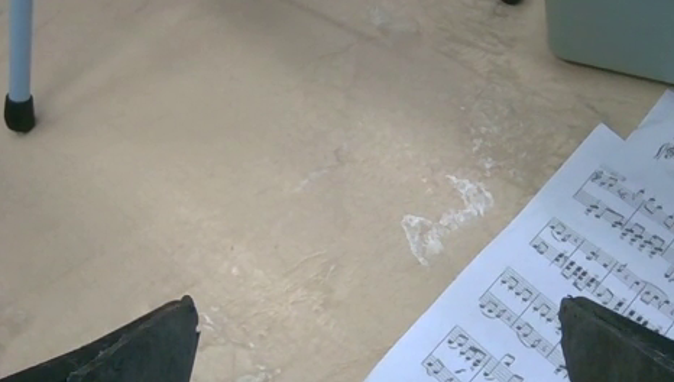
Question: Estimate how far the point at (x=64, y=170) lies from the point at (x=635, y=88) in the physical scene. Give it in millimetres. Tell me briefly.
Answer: I'd say 383mm.

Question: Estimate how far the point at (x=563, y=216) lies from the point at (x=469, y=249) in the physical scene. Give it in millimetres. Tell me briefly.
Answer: I'd say 56mm.

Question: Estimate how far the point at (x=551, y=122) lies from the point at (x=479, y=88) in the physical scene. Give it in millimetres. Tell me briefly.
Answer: I'd say 52mm.

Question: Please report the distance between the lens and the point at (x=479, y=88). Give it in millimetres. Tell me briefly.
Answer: Maybe 400mm.

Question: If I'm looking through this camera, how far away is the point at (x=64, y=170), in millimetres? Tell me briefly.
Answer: Approximately 448mm.

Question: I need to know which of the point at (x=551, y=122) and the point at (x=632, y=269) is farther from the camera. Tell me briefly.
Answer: The point at (x=551, y=122), it's more distant.

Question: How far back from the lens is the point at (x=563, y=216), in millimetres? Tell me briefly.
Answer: The point at (x=563, y=216) sits about 347mm away.

